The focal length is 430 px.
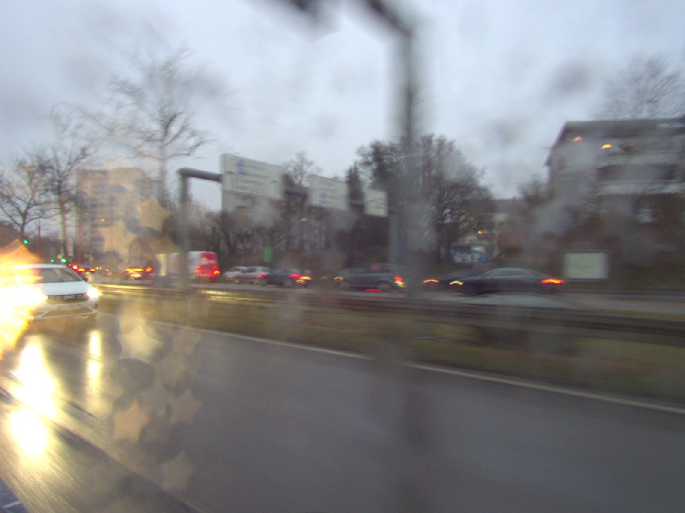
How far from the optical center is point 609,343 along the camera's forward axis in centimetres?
794

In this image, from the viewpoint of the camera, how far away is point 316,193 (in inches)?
1109

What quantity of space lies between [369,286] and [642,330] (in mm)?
18699

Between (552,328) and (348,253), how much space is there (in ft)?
122

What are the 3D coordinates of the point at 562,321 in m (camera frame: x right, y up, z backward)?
(2.97, -0.86, -5.98)

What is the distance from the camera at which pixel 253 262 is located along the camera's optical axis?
54966 mm

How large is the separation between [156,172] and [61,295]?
29.5 feet

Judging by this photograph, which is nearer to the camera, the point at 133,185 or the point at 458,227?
the point at 133,185

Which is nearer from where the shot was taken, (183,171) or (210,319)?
(210,319)

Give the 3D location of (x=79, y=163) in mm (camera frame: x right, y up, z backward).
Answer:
(-17334, 5934, -27084)

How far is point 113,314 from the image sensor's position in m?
12.0

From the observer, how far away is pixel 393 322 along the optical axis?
10253 millimetres

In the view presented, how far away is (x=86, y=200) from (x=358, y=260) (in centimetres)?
2662

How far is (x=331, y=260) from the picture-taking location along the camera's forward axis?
47039 mm

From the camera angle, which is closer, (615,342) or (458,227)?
(615,342)

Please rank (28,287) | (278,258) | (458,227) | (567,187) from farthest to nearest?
(278,258) → (458,227) → (567,187) → (28,287)

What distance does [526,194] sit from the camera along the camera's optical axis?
40211 millimetres

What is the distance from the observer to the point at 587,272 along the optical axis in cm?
3000

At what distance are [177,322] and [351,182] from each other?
21.5 meters

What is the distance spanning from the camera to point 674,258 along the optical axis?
2925 centimetres

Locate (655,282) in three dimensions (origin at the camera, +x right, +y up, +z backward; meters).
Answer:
(19.56, -1.58, -28.11)

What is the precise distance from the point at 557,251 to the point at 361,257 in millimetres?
18377

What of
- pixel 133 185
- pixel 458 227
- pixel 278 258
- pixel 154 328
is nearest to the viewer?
pixel 154 328
